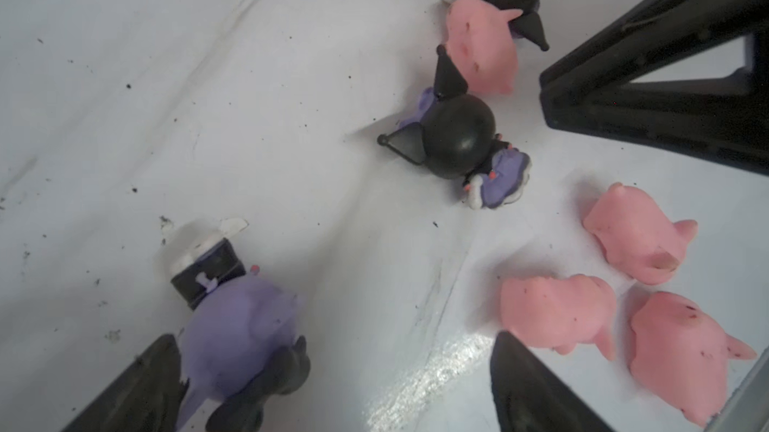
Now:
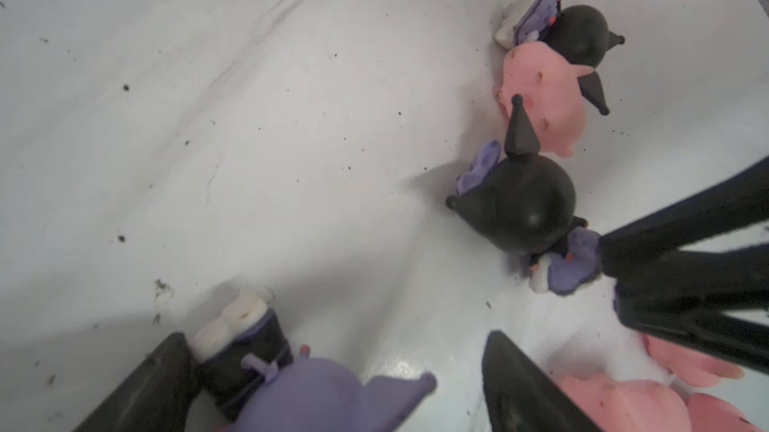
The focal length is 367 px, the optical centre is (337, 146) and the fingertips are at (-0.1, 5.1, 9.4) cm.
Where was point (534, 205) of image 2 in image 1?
[461, 135]
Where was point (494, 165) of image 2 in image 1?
[429, 108]
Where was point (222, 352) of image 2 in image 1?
[184, 271]
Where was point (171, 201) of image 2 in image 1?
[167, 162]
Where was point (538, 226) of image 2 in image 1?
[467, 152]
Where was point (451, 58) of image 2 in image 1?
[398, 23]
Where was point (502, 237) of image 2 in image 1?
[433, 165]
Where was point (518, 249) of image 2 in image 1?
[453, 174]
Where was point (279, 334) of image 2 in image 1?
[234, 256]
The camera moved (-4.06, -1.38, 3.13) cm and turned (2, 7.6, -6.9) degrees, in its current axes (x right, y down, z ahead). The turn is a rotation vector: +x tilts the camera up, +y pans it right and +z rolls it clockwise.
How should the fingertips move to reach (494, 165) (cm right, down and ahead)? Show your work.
Same point in image 1: (429, 108)
Lens distortion: small
Corrected for the turn = (429, 108) rotated by (-2, -7.6, 6.9) degrees = (382, 130)
Shift in x = 382 − 494 = -112 px
Pixels from centre = 382 − 337 = 45 px
Depth = (focal length × move right − pixels from centre × move ahead) / shift = (367 × (-4.06) − 45 × 3.13) / (-112) = (-1490.02 − 140.85) / (-112) = -1630.87 / (-112) = 14.6 cm
Right of the camera = (x − centre x) × depth / focal length = (494 − 337) × 14.6 / 367 = 6.2 cm
Down from the camera = (y − centre y) × depth / focal length = (165 − 146) × 14.6 / 367 = 0.8 cm
From the fingertips = (right, down, depth) − fingertips = (6.2, 0.8, 14.6) − (-0.1, 5.1, 9.4) = (6.3, -4.3, 5.2) cm
Is that point where the fingertips would close? no
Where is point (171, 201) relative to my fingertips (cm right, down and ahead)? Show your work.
Same point in image 1: (167, 162)
Lens distortion: small
Corrected for the turn = (167, 162) rotated by (-2, -7.6, 6.9) degrees = (102, 151)
Shift in x = 102 − 171 = -69 px
Pixels from centre = 102 − 337 = -235 px
Depth = (focal length × move right − pixels from centre × move ahead) / shift = (367 × (-4.06) − (-235) × 3.13) / (-69) = (-1490.02 − (-735.55)) / (-69) = -754.47 / (-69) = 10.9 cm
Right of the camera ≈ -5.0 cm
Down from the camera ≈ 1.5 cm
From the fingertips = (right, down, depth) − fingertips = (-5.0, 1.5, 10.9) − (-0.1, 5.1, 9.4) = (-4.9, -3.6, 1.5) cm
Is that point where the fingertips would close? no
